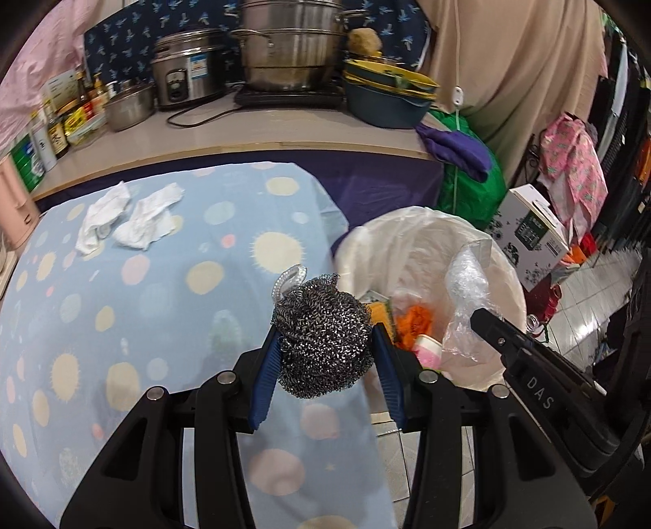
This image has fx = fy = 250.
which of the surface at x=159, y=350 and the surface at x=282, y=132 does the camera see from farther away the surface at x=282, y=132
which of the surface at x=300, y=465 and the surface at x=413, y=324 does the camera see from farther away the surface at x=413, y=324
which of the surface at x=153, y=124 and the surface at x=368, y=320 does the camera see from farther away the surface at x=153, y=124
